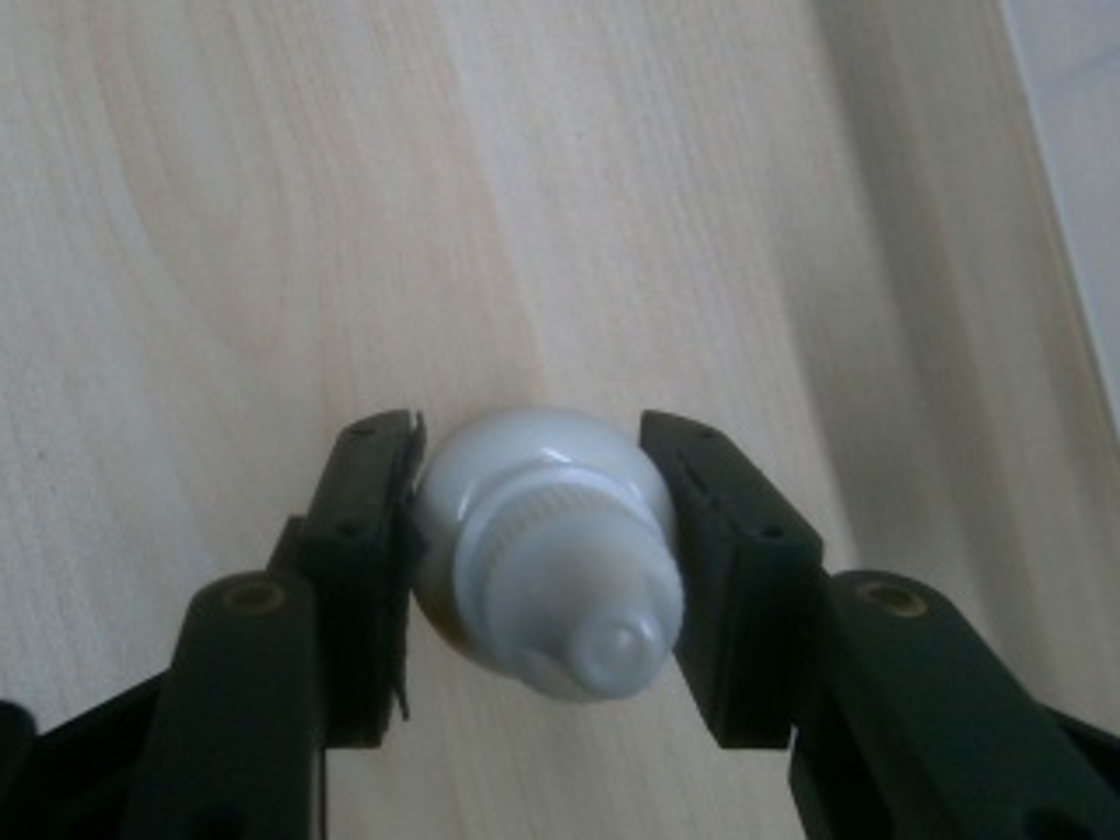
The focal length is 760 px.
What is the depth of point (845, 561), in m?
0.145
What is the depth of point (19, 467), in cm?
13.2
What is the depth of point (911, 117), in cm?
14.3
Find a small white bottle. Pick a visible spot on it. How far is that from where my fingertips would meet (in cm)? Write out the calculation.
Where the fingertips would meet: at (513, 463), depth ~ 11.2 cm
Small white bottle: at (551, 554), depth ~ 7.2 cm
Ahead = object depth - fingertip depth = 7.2 - 11.2 = -4.0 cm
Right of the fingertips ~ 0.0 cm
Down from the fingertips ~ 0.6 cm
Distance = sqrt(ahead**2 + right**2 + down**2) = sqrt((-4.0)**2 + 0.0**2 + 0.6**2) = 4.0 cm
